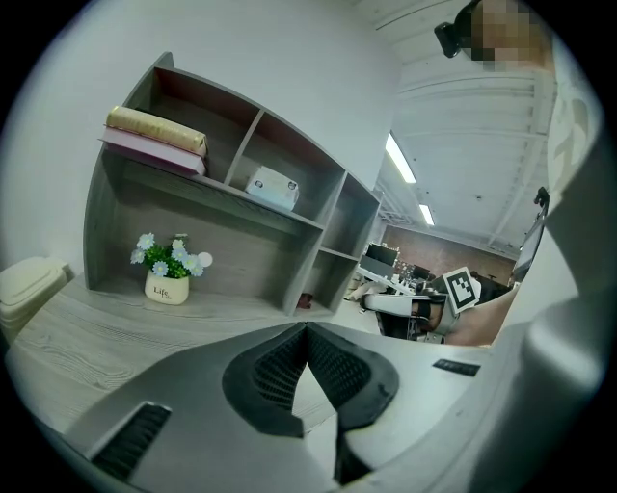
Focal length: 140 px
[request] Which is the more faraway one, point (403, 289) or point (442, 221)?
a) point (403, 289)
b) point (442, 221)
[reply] b)
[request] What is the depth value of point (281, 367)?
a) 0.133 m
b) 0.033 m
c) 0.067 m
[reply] c)
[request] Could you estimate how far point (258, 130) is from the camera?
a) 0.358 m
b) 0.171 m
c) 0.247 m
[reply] a)
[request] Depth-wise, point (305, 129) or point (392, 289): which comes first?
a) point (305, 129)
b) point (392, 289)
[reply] a)
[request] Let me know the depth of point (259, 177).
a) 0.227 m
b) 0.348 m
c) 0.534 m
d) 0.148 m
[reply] b)
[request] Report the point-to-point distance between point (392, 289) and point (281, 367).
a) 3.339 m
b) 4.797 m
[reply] a)
